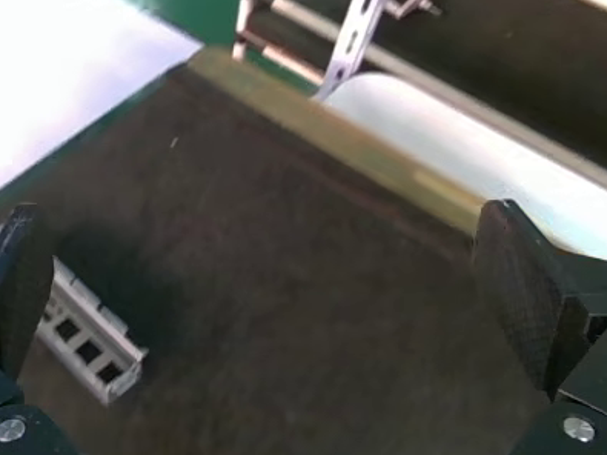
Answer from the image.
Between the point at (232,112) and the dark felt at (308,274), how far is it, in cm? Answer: Approx. 15.9 cm
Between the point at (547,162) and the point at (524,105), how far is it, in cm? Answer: Approx. 78.5 cm
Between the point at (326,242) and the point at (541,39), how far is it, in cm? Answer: Approx. 123.8 cm
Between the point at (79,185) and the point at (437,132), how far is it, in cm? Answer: Approx. 34.6 cm
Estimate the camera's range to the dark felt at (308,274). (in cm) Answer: Approx. 49.0 cm
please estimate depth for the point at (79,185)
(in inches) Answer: Approx. 18.9 in
